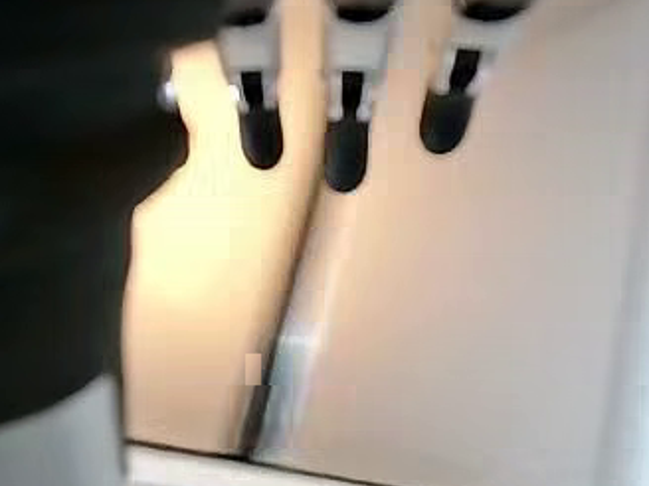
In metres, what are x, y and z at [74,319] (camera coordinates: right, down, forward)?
(-0.028, 0.008, 0.068)

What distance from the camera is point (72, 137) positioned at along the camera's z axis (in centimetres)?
5.8

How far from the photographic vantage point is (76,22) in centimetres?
5.3

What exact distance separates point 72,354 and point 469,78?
0.374ft

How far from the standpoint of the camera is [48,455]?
2.88 inches

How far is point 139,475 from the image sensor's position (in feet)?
1.444

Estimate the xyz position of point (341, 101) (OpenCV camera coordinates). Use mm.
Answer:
(4, -34, 160)

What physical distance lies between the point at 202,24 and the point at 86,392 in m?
0.044

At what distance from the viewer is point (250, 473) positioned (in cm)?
49.6

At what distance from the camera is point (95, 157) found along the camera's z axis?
0.197 feet

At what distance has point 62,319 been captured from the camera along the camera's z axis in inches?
2.61

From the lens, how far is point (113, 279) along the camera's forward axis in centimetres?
7.0

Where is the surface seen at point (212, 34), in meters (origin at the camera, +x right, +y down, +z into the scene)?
(-0.012, -0.021, 0.067)

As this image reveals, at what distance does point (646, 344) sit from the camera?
3.037 feet
